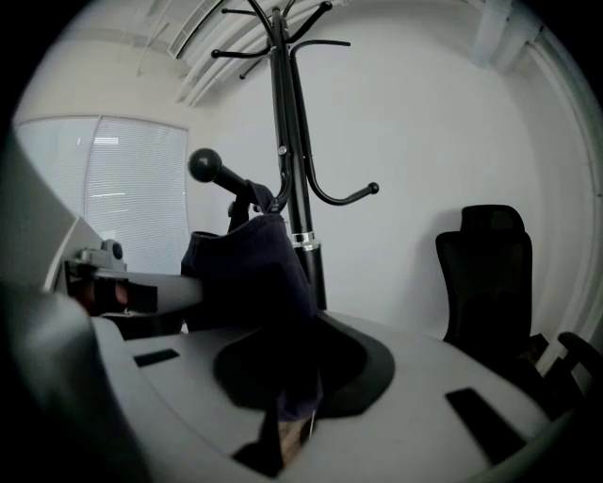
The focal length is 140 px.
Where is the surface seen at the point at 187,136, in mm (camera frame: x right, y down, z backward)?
(-1394, -1245, -1199)

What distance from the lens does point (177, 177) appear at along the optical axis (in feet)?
3.89

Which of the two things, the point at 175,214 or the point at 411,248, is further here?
the point at 175,214

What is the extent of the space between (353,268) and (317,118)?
957mm

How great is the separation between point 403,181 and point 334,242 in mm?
500

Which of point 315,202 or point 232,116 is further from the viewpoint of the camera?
point 232,116

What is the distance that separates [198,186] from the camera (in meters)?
1.33

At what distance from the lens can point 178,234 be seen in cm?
122.1

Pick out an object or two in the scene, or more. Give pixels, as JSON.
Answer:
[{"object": "low knob-tipped hook", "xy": [218, 172]}]

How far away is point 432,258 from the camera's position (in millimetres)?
575

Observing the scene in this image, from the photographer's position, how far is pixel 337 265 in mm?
828

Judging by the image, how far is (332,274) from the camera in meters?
0.85

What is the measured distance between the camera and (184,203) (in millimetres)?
1254

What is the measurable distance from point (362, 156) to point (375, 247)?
1.636 feet

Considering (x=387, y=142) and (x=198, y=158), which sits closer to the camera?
(x=198, y=158)

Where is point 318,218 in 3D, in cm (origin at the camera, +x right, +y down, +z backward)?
(9.1, -12.9, -85.2)

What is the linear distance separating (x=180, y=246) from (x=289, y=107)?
169.8 cm

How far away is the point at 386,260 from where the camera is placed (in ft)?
2.27
